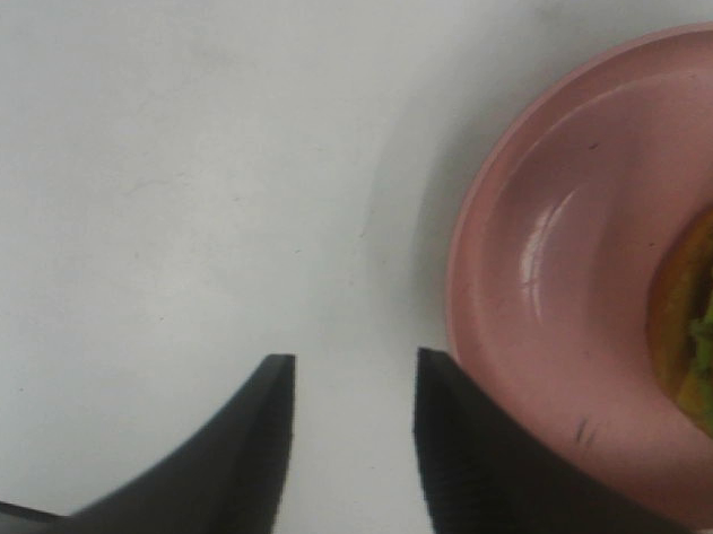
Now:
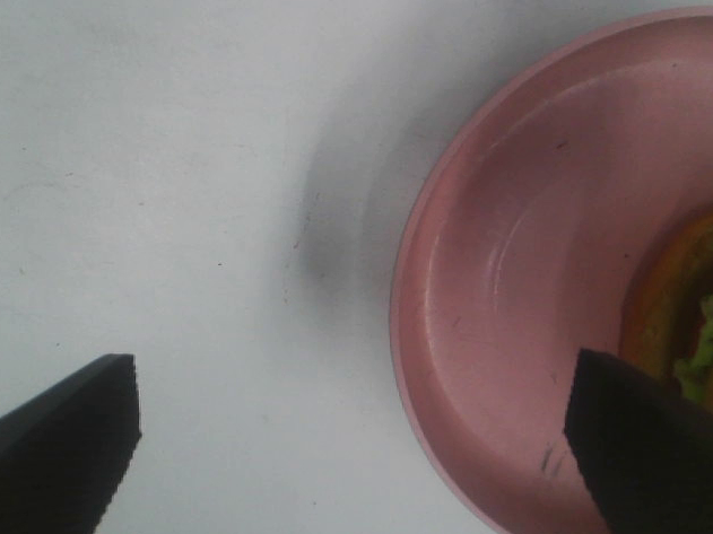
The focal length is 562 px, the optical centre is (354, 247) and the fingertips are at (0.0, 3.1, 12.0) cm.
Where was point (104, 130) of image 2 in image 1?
[210, 137]
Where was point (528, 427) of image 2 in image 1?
[564, 399]
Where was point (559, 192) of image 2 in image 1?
[592, 188]
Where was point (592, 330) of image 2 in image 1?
[621, 311]
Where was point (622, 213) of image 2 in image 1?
[648, 206]
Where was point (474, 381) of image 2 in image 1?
[516, 356]
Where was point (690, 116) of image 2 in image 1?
[708, 120]
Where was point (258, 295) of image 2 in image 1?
[329, 278]
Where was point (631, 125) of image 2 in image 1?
[655, 128]
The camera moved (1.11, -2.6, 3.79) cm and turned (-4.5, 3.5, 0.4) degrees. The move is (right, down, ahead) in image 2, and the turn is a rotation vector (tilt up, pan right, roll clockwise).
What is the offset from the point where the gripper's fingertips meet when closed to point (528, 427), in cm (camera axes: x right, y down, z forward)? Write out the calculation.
Match in image 1: (564, 399)
Lens distortion: small
Without the rotation = (564, 399) rotated by (4.5, -3.5, -0.4) degrees = (523, 349)
Parallax in y = 349 − 427 = -78 px
Pixels from centre = 349 − 247 = 102 px
Depth = (focal length × move down − pixels from centre × move ahead) ÷ parallax = (562 × (-2.6) − 102 × 3.79) ÷ (-78) = (-1461.2 − 386.58) ÷ (-78) = -1847.78 ÷ (-78) = 23.7 cm
Right of the camera = (x − centre x) × depth ÷ focal length = (528 − 354) × 23.7 ÷ 562 = 7.3 cm
Down from the camera = (y − centre y) × depth ÷ focal length = (427 − 247) × 23.7 ÷ 562 = 7.6 cm
From the fingertips = (right, down, depth) − fingertips = (7.3, 7.6, 23.7) − (0.0, 3.1, 12.0) = (7.3, 4.5, 11.7) cm
Between the fingers? no
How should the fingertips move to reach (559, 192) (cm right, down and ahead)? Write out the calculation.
Match in image 1: (592, 188)
Lens distortion: small
Without the rotation = (592, 188) rotated by (4.5, -3.5, -0.4) degrees = (554, 143)
Parallax in y = 143 − 192 = -49 px
Pixels from centre = 143 − 247 = -104 px
Depth = (focal length × move down − pixels from centre × move ahead) ÷ parallax = (562 × (-2.6) − (-104) × 3.79) ÷ (-49) = (-1461.2 − (-394.16)) ÷ (-49) = -1067.04 ÷ (-49) = 21.8 cm
Right of the camera = (x − centre x) × depth ÷ focal length = (559 − 354) × 21.8 ÷ 562 = 8.0 cm
Down from the camera = (y − centre y) × depth ÷ focal length = (192 − 247) × 21.8 ÷ 562 = -2.1 cm
From the fingertips = (right, down, depth) − fingertips = (8.0, -2.1, 21.8) − (0.0, 3.1, 12.0) = (8.0, -5.2, 9.8) cm
Between the fingers? no
